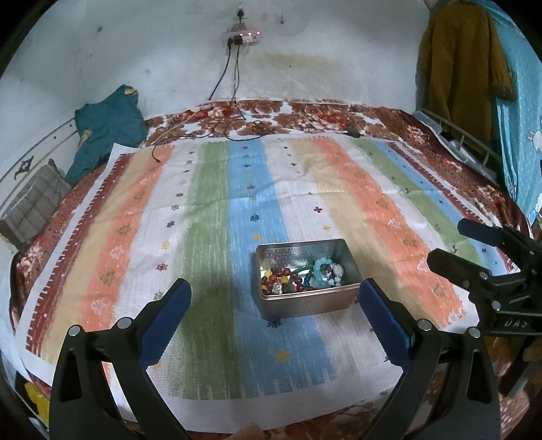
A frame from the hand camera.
Query: distance from camera to the floral sheet @ (305,115)? Give it in inches. Roughly is fine. Number only.
Result: 37
Query: Determine the additional camera distance of the teal garment @ (109,131) over the open metal tin @ (306,303). Give it in inches. Roughly is fine. Number only.
Result: 15
Query: What is the Euclidean distance between the teal garment @ (109,131) and the striped cloth @ (209,237)? Give it in inches. Roughly is fine. Number only.
Result: 31
Query: Checking: how far is the striped cloth @ (209,237) from my camera right now? Give it in inches. Roughly is fine. Number only.
Result: 16
